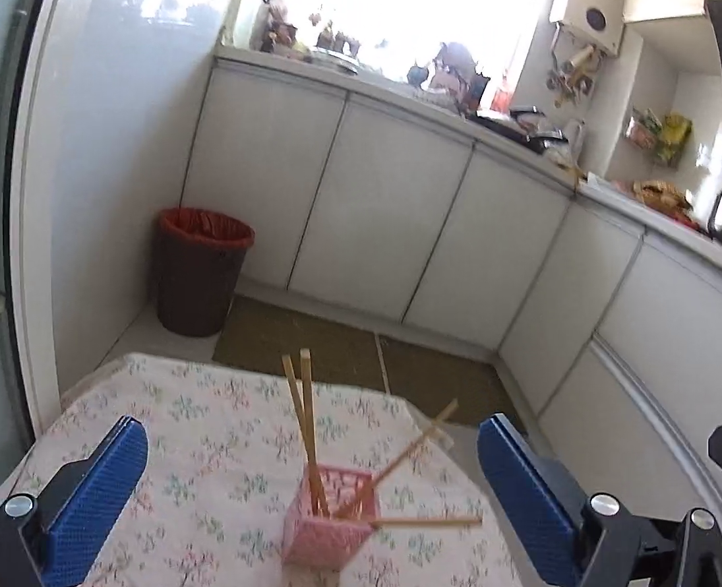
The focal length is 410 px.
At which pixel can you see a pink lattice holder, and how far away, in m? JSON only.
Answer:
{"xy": [324, 525], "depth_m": 0.317}

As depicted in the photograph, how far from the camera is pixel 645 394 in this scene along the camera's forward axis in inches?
29.70

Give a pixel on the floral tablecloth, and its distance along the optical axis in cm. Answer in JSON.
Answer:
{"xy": [197, 463], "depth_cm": 42.4}

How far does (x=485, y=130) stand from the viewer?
1110 mm

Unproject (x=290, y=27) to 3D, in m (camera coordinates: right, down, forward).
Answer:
(-0.258, -1.102, 1.401)

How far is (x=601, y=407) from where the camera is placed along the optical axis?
2.906 ft

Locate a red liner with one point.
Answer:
(208, 229)

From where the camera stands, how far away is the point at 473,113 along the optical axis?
1353 mm

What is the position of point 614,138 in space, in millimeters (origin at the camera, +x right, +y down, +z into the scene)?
(1078, -646, 1375)

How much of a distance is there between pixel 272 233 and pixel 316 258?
0.517ft

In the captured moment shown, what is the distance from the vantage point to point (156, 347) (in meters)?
0.953

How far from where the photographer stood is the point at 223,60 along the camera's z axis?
970mm

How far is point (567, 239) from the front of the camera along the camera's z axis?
47.81 inches

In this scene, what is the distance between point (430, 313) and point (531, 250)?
0.416 metres

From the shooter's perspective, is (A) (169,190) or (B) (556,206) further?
(B) (556,206)

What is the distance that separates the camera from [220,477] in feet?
1.382

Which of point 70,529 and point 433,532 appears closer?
point 70,529

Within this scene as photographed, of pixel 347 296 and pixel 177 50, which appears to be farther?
pixel 347 296

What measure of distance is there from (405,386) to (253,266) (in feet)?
1.994

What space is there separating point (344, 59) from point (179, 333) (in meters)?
1.218
